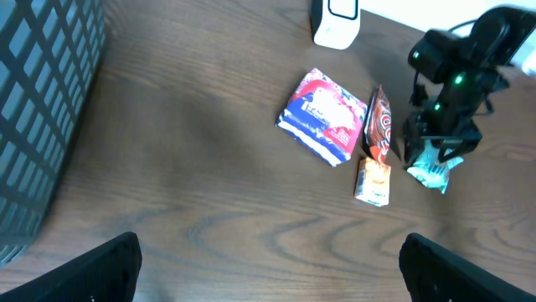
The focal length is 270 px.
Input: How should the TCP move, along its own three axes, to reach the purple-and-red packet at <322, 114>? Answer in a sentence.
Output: It's 9 cm to the right, 8 cm down and 37 cm forward.
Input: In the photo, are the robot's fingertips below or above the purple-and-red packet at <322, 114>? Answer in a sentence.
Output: In the photo, the robot's fingertips are below the purple-and-red packet at <322, 114>.
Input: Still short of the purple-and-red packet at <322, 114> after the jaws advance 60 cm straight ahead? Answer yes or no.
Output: No.
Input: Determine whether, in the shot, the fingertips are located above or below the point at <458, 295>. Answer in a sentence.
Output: The fingertips appear above the point at <458, 295> in the shot.
